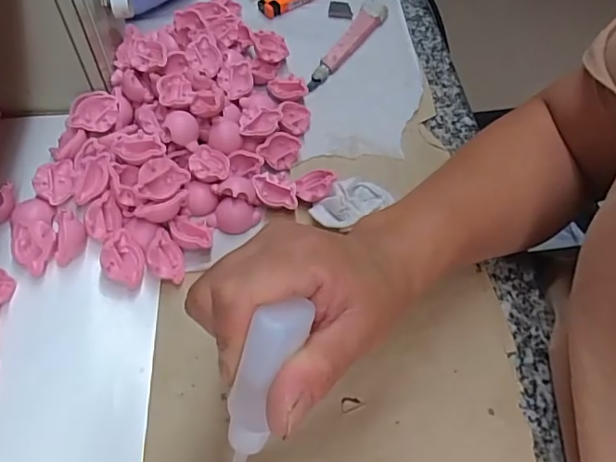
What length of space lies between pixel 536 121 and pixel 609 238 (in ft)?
0.388

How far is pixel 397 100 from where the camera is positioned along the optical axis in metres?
0.445

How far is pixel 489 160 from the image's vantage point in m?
0.339

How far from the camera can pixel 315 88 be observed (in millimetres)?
452

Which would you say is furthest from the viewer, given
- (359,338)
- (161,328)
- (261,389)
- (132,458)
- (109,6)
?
(109,6)

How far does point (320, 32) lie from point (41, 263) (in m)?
0.326

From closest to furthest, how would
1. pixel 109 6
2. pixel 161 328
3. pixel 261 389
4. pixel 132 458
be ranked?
1. pixel 261 389
2. pixel 132 458
3. pixel 161 328
4. pixel 109 6

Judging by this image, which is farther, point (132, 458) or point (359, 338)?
point (132, 458)

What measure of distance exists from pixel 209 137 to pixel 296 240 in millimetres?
194

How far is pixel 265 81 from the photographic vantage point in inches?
17.60

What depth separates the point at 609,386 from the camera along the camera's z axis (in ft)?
0.870

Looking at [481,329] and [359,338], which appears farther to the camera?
[481,329]

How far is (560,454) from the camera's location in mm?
313

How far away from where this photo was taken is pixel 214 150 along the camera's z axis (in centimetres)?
38.5

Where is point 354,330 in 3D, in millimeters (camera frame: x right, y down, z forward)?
(20, 41, 227)

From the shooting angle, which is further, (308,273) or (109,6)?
(109,6)

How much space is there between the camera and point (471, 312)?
35.3 cm

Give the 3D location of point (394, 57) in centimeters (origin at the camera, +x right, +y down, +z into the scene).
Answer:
(8.3, -16.8, 48.1)

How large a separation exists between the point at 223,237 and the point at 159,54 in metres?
0.154

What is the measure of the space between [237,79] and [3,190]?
19.0 cm

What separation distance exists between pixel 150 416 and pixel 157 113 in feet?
0.682

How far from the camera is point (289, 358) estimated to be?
200mm

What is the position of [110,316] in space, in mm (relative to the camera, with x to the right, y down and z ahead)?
(-124, 52, 334)
